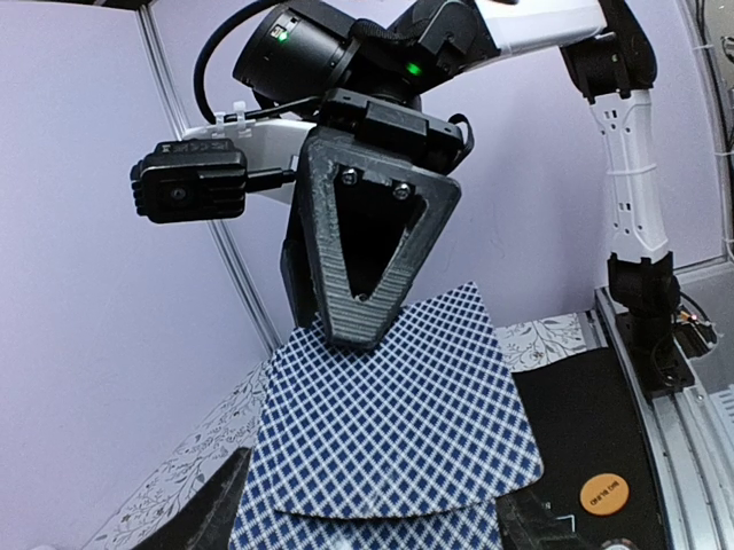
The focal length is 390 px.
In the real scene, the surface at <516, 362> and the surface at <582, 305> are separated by 223 mm, point to point.
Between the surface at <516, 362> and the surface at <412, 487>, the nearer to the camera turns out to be the surface at <412, 487>.
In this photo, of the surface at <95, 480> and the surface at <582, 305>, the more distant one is the surface at <582, 305>.
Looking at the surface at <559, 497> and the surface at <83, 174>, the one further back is the surface at <83, 174>.
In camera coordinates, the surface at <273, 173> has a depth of 170 mm.
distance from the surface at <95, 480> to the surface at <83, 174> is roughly 534 mm
